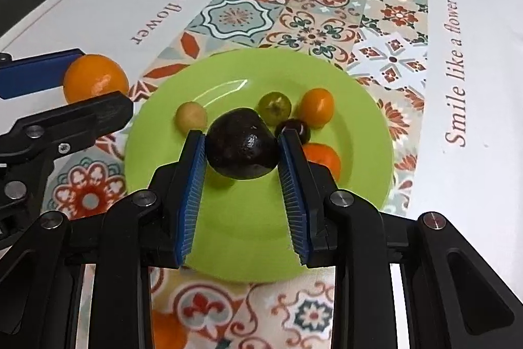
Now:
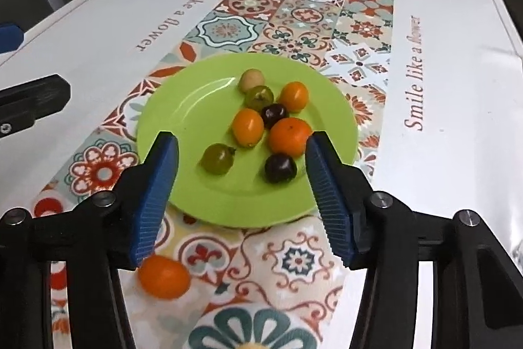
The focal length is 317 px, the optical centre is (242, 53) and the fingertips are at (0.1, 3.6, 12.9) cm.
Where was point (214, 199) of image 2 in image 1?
[216, 242]
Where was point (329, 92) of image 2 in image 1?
[358, 98]
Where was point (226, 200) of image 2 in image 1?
[230, 244]
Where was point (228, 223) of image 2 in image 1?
[234, 276]
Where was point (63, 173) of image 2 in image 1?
[47, 198]
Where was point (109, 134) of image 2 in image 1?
[97, 151]
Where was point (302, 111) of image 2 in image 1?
[325, 126]
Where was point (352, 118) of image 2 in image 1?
[386, 133]
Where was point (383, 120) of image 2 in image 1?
[421, 133]
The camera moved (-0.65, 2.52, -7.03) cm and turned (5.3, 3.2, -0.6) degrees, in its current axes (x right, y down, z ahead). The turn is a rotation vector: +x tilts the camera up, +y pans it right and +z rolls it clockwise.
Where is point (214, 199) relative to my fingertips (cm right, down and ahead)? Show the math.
Same point in image 1: (216, 242)
Lens distortion: too large to triangulate
Depth: about 24.6 cm
Right of the camera: about -2.4 cm
Down from the camera: about 12.3 cm
Offset = (right, down, depth) - fingertips = (-2.4, 12.3, 24.6) - (0.1, 3.6, 12.9) = (-2.5, 8.7, 11.7) cm
Between the fingers? no
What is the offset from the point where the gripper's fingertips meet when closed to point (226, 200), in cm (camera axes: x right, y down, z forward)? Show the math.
Same point in image 1: (230, 244)
Lens distortion: too large to triangulate
Depth: about 24.5 cm
Right of the camera: about -1.4 cm
Down from the camera: about 12.4 cm
Offset = (right, down, depth) - fingertips = (-1.4, 12.4, 24.5) - (0.1, 3.6, 12.9) = (-1.5, 8.8, 11.6) cm
Between the fingers? no
